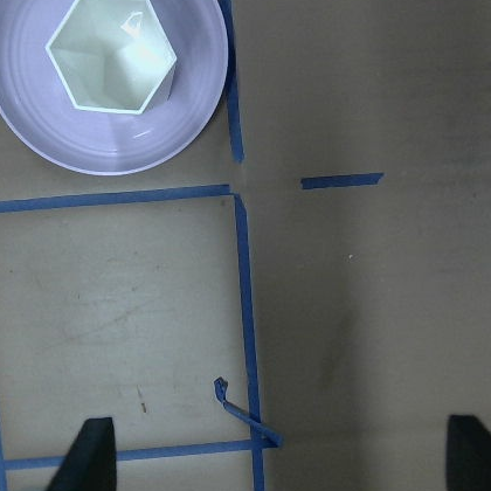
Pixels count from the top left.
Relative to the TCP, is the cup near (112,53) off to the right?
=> no
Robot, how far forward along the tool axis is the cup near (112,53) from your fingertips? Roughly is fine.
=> 32 cm
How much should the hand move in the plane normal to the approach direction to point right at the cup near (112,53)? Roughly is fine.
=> 12 cm left, then 17 cm up
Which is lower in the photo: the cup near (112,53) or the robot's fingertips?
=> the robot's fingertips
